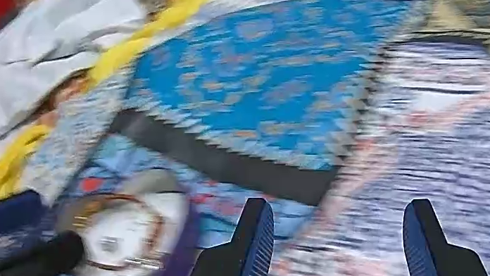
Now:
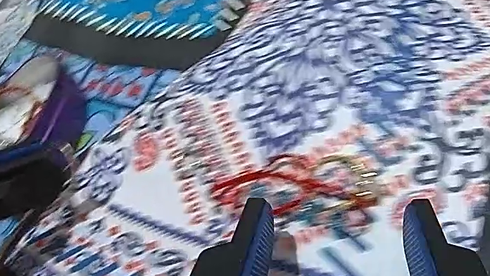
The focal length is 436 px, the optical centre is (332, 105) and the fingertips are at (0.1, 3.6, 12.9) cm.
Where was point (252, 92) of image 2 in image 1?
[402, 254]
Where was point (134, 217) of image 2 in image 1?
out of view
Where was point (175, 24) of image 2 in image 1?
[286, 151]
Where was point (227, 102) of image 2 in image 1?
[383, 263]
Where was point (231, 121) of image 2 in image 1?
out of view
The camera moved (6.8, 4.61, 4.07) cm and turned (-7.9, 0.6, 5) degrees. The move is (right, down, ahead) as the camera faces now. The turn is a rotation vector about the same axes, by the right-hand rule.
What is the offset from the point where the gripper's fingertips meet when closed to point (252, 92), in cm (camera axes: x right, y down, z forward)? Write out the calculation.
Same point in image 1: (402, 254)
Lens distortion: small
With the camera's turn undone = (402, 254) rotated by (7.9, -0.6, -5) degrees = (405, 183)
Parallax in x = 405 - 252 = 153 px
Pixels from centre = 405 - 332 = 73 px
Depth = (focal length * move right - pixels from centre * move ahead) / parallax = (436 * 6.8 - 73 * 4.07) / 153 = (2964.8 - 297.11) / 153 = 2667.69 / 153 = 17.4 cm
Right of the camera = (x - centre x) * depth / focal length = (252 - 332) * 17.4 / 436 = -3.2 cm
Down from the camera = (y - centre y) * depth / focal length = (92 - 105) * 17.4 / 436 = -0.5 cm
Offset = (right, down, depth) - fingertips = (-3.2, -0.5, 17.4) - (0.1, 3.6, 12.9) = (-3.3, -4.1, 4.5) cm
Between the fingers? no
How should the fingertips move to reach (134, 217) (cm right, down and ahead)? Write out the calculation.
Same point in image 1: out of view, so can't triangulate
Estimated depth ≈ 14.5 cm
Right of the camera ≈ -7.3 cm
Down from the camera ≈ 4.1 cm
Offset = (right, down, depth) - fingertips = (-7.3, 4.1, 14.5) - (0.1, 3.6, 12.9) = (-7.4, 0.5, 1.6) cm
Between the fingers? no
